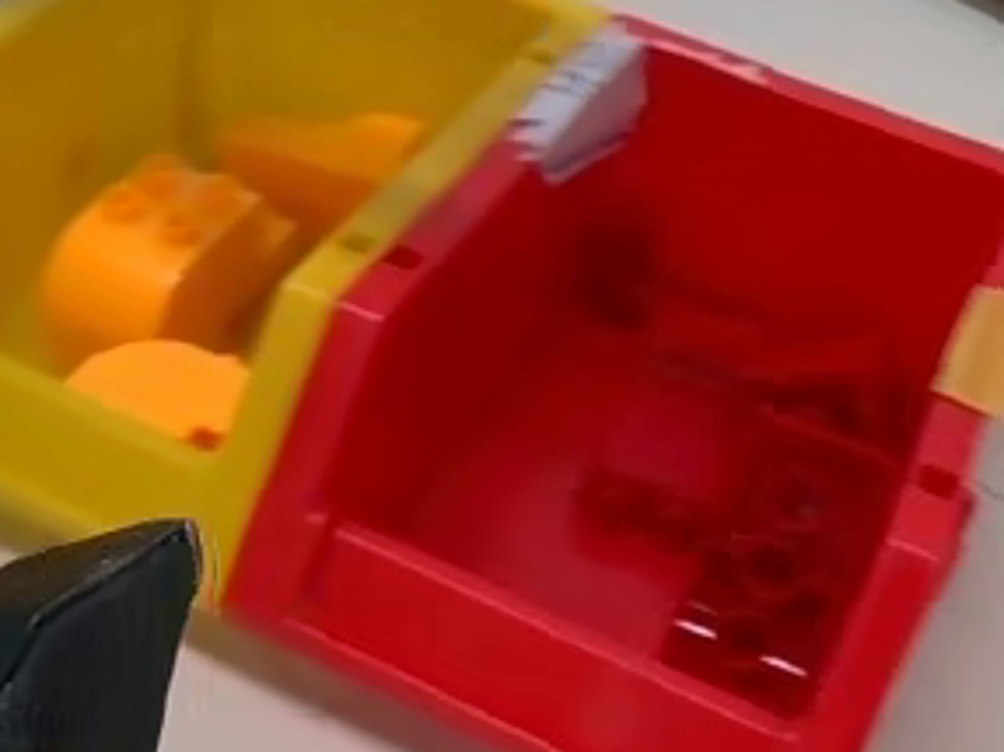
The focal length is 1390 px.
Input: Would you mind estimating how wide the red bin is?
A: 112 mm
B: 67 mm
Output: A
Input: Depth estimate for the red bin, please.
A: 2359 mm
B: 1097 mm
C: 510 mm
D: 237 mm
Output: D
